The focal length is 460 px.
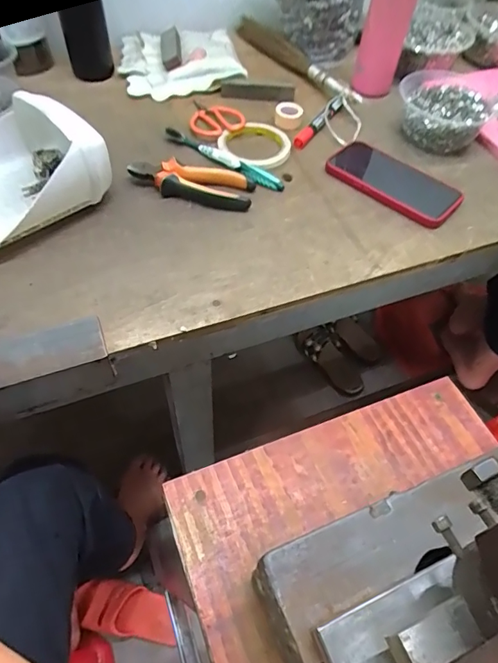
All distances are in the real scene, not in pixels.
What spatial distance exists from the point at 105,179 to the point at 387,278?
32.8cm

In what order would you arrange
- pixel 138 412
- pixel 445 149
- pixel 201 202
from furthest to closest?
pixel 138 412 → pixel 445 149 → pixel 201 202

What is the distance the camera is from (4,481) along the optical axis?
19.18 inches

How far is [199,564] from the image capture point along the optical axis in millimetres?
361

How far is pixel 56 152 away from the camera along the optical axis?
1.817ft

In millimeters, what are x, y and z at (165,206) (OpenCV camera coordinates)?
(-98, -148, 540)

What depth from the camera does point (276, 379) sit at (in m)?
1.237

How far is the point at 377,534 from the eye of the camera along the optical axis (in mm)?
306

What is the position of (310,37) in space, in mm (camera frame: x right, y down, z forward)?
(99, -475, 735)

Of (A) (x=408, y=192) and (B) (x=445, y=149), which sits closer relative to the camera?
(B) (x=445, y=149)

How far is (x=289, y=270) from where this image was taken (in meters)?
0.492

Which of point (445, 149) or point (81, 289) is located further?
point (445, 149)

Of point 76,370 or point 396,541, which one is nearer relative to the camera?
point 396,541

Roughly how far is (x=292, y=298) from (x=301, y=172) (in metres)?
0.217

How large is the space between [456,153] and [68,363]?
0.577 meters

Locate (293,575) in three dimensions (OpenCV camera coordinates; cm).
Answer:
(2.8, 15.3, 28.9)

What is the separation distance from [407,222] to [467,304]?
0.665 m

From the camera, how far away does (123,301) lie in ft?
1.484

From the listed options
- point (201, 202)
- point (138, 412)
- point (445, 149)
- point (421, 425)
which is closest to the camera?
point (421, 425)

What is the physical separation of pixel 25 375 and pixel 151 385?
0.731 m

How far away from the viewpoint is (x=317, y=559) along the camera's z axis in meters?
0.295

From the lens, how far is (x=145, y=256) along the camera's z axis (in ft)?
1.623

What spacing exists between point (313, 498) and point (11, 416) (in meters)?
0.290
